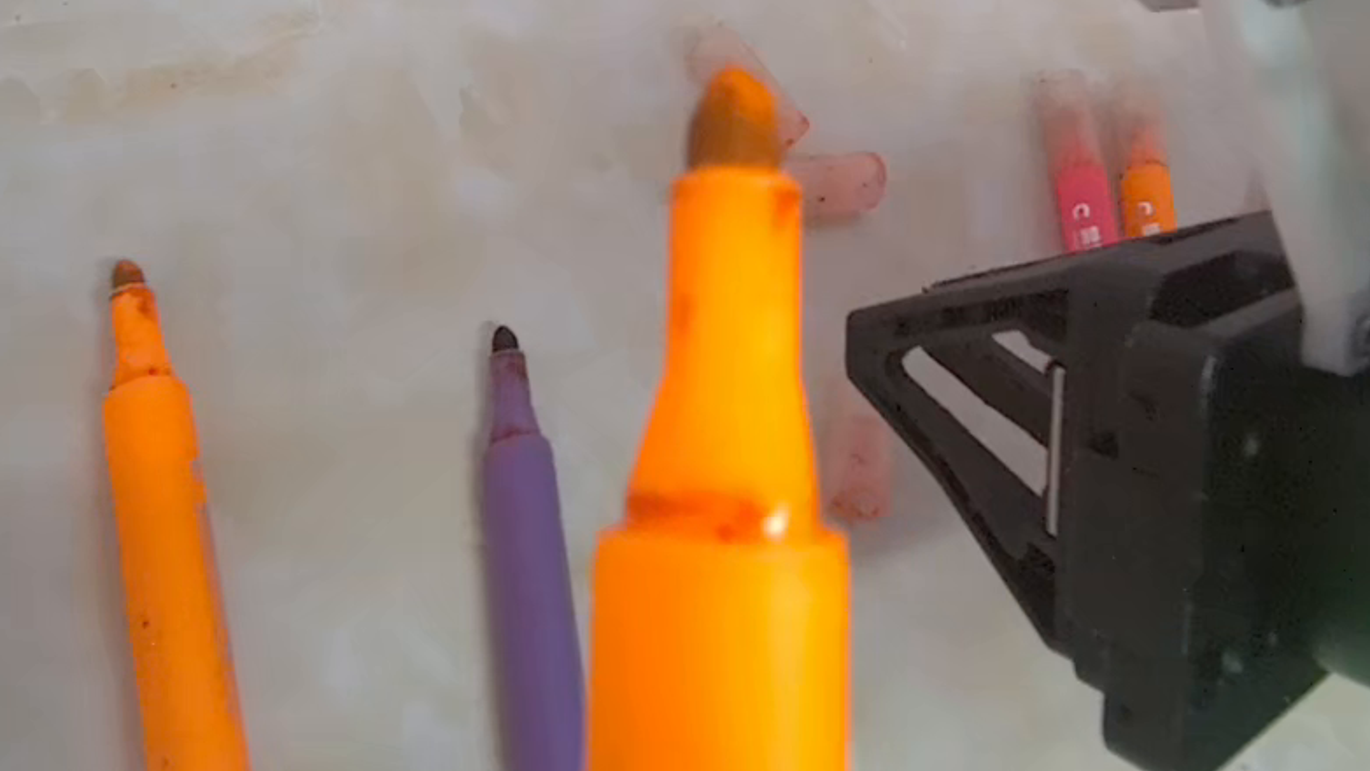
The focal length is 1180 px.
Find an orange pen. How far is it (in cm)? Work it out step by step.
Position in the image: (715, 628)
Endpoints: (590, 666), (849, 668)
Size in the image = √((849 − 590)² + (668 − 666)²) = 259 px
Actual size ≈ 1.5 cm
Depth = focal length × actual size ÷ size in the image = 1180 × 1.5 ÷ 259 = 6.8 cm
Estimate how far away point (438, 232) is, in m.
0.269
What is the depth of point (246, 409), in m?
0.232
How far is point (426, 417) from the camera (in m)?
0.247
